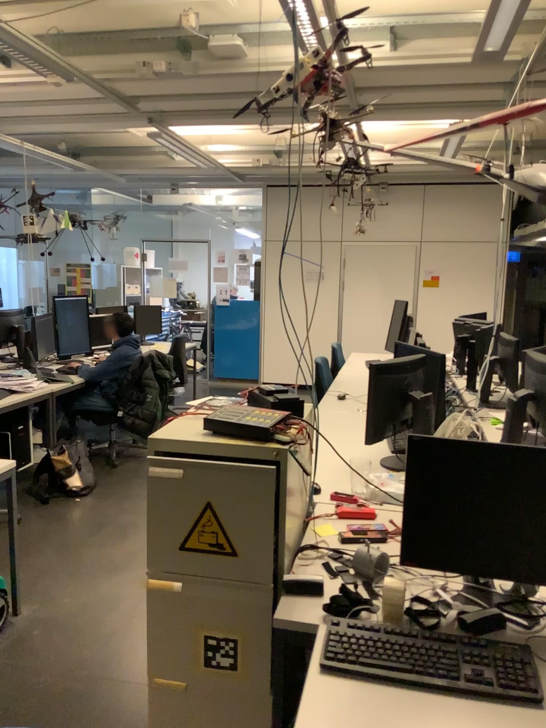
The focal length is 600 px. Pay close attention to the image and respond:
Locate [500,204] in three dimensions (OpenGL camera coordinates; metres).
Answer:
(1.27, 0.84, -3.36)

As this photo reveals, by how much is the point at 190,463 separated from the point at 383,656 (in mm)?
687

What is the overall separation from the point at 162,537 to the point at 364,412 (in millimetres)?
1181

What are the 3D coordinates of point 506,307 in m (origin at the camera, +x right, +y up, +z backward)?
(1.46, 0.30, -3.76)

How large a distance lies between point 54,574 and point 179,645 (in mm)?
1653

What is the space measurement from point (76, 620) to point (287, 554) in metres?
1.43

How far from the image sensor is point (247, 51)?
3.73 metres

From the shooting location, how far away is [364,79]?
3.66 metres

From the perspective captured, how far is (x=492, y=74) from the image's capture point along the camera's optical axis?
3604 millimetres

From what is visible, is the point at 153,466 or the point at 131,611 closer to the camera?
the point at 153,466

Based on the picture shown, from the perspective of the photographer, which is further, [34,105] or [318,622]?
[34,105]

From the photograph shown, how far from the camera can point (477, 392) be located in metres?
4.09

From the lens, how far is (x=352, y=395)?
8.46ft

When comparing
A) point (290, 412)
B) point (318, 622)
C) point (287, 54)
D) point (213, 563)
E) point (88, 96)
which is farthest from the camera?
point (88, 96)

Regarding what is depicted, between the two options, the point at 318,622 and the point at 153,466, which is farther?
the point at 153,466

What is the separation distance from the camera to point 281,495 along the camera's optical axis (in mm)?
1712

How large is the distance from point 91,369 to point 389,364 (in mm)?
2954

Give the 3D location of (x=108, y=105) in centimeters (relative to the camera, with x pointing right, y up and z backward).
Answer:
(-122, 186, -447)

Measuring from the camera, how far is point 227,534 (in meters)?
1.65

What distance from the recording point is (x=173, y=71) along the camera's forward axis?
3.93 m

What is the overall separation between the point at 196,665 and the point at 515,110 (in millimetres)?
1894

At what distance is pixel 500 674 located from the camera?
49.8 inches

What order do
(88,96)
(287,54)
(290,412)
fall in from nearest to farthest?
(290,412), (287,54), (88,96)
